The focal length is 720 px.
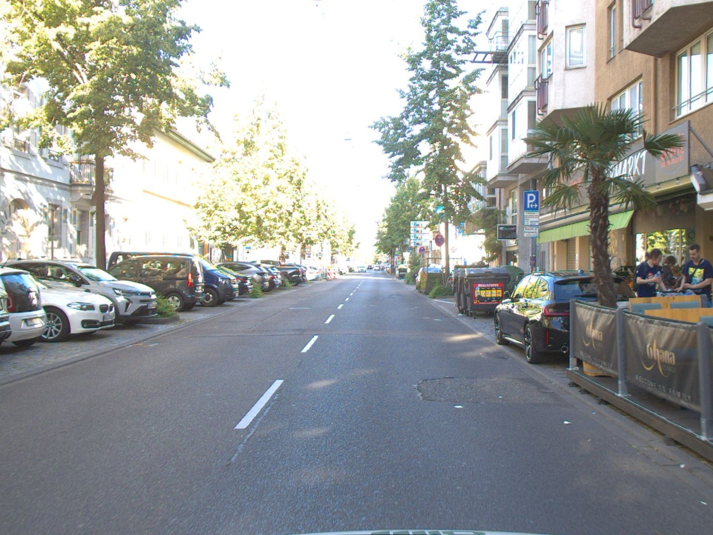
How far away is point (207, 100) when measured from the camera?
21.5 meters

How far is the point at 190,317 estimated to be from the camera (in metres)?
22.3

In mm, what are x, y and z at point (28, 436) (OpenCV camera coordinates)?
(-3037, 1497, 6842)

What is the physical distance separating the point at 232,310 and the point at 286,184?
20734 mm

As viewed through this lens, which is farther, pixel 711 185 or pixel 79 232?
pixel 79 232

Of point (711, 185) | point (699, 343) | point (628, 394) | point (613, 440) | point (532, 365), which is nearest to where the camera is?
point (699, 343)

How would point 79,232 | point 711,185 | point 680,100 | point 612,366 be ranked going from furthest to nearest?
point 79,232, point 680,100, point 711,185, point 612,366

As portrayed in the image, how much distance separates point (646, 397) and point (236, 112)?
135 feet

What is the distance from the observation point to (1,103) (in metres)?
23.9

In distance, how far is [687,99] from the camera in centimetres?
1702

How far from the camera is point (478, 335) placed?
16959 mm

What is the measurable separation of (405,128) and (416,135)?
2320 mm

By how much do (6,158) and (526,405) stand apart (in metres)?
21.6

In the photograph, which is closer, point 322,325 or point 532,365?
point 532,365

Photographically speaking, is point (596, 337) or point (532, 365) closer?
point (596, 337)

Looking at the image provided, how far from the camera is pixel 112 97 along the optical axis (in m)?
18.9

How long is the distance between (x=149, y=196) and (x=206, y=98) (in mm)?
19468

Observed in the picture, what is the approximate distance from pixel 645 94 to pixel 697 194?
6.47 m

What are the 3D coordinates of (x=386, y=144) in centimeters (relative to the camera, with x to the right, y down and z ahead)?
(145, -565, 3450)

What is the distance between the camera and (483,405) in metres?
8.23

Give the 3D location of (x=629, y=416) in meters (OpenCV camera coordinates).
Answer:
(2.89, 1.50, 7.51)

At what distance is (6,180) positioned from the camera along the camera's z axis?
24.4 meters

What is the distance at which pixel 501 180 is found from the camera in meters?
37.6
